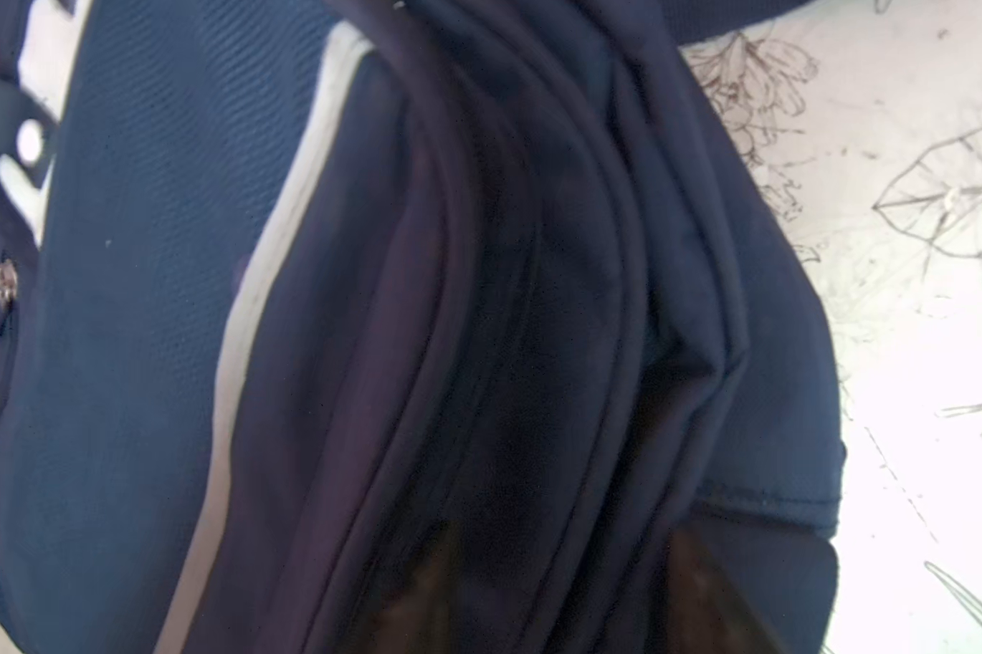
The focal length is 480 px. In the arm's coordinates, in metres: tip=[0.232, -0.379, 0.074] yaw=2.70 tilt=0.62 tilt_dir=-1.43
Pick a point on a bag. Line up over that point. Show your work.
Bag: at (197, 301)
Going straight down, the gripper lands at: (630, 452)
Gap right in the picture ≈ -0.093 m
Gap up in the picture ≈ 0.045 m
Picture right, in the arm's axes = (cos(yaw), sin(yaw)) = (cos(2.70), sin(2.70)) = (-0.904, 0.427)
Picture up, in the arm's axes = (-sin(yaw), cos(yaw)) = (-0.427, -0.904)
Move = gap right · picture right + gap up · picture up = -0.093 · (-0.904, 0.427) + 0.045 · (-0.427, -0.904) = (0.065, -0.080) m
New position = tip + move = (0.232, -0.379) + (0.065, -0.080) = (0.297, -0.459) m
Distance to move = √(0.065² + (-0.080)²) = 0.103 m
Lined up before moving (within 0.02 m)? 0.103 ≥ 0.02, so no
